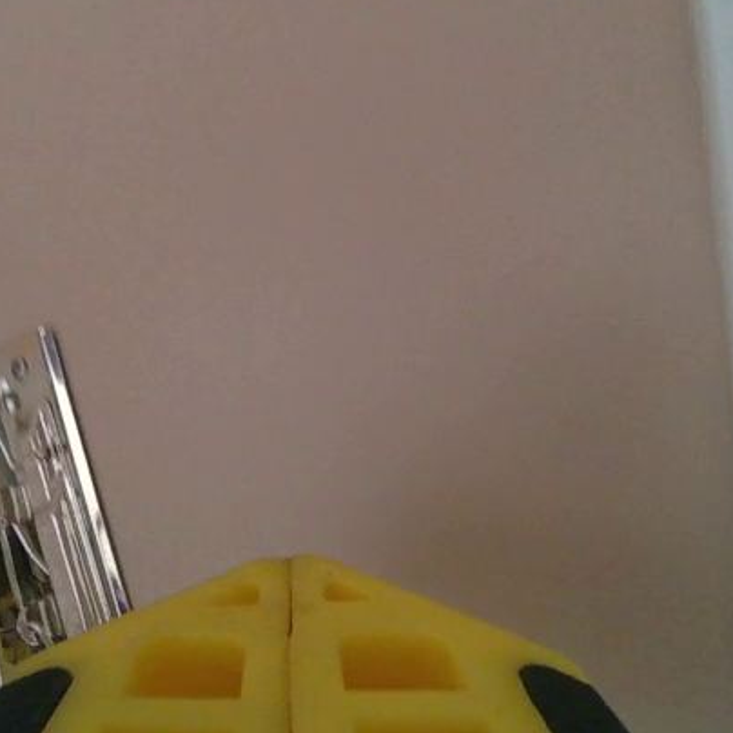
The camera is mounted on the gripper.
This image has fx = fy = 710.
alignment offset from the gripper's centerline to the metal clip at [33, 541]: 5.7 centimetres left / 3.8 centimetres down.
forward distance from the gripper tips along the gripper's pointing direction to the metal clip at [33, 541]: 4.9 centimetres.
